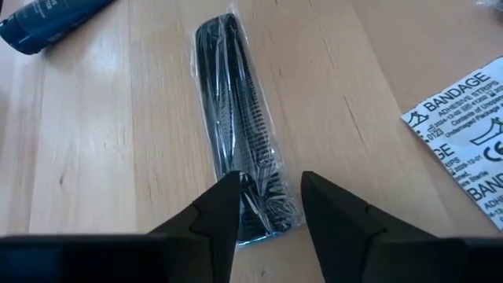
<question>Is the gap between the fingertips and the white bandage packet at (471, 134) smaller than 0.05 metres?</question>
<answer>no</answer>
